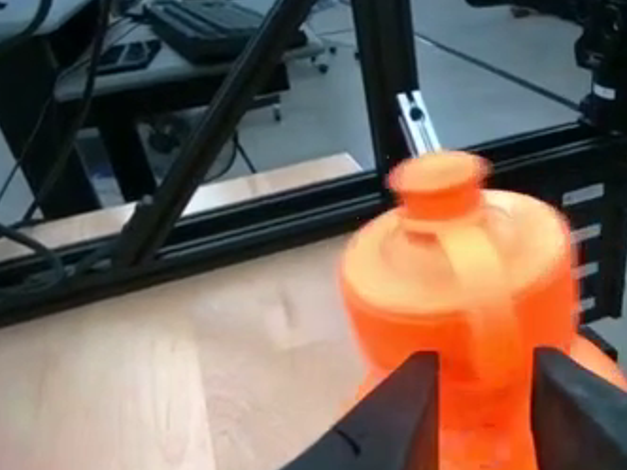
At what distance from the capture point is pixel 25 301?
47.4cm

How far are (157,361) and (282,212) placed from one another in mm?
179

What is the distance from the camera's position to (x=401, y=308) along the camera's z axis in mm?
109

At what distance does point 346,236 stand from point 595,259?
0.849 feet

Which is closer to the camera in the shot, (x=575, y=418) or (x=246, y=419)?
(x=575, y=418)

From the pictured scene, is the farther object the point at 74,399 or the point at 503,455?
the point at 74,399

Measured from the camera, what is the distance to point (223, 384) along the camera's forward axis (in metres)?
0.372

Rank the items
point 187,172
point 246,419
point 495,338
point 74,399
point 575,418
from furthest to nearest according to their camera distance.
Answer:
point 187,172
point 74,399
point 246,419
point 495,338
point 575,418

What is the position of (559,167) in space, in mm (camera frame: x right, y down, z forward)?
(220, -62, 523)

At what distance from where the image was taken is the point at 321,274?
0.459 metres

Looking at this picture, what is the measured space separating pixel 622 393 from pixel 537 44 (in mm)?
4382

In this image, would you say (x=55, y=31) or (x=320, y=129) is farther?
(x=320, y=129)

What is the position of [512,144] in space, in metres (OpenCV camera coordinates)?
(0.189, -0.086, 0.562)

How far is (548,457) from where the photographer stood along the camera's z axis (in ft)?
0.283

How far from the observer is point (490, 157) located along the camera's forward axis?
554mm

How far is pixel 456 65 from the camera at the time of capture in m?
3.936

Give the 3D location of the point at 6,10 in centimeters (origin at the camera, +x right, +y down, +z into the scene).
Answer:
(-40.8, -30.4, 92.8)

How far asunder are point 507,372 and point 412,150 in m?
0.379

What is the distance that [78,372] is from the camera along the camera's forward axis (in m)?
0.411

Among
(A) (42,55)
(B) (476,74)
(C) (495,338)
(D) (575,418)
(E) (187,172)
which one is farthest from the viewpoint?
(B) (476,74)

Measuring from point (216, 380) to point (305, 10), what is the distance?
0.830 feet

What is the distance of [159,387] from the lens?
383 millimetres

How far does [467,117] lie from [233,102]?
280.2 cm
